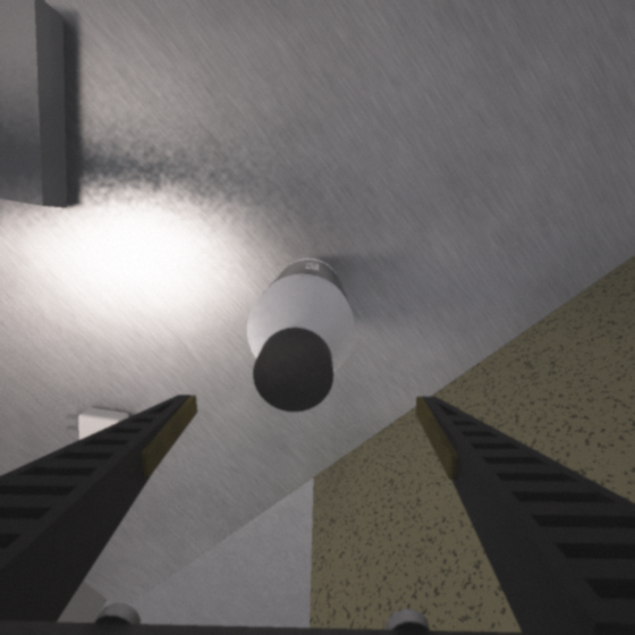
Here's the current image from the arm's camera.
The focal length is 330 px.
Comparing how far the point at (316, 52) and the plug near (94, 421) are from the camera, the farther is the plug near (94, 421).
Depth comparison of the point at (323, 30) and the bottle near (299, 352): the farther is the point at (323, 30).
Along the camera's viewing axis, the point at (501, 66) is ten inches out.
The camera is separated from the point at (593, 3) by nine inches.
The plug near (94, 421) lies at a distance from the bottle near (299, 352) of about eleven inches.
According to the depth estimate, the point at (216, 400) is thirteen inches from the camera.
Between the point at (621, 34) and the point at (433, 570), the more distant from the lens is the point at (433, 570).
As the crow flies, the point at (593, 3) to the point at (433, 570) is twenty-eight inches.
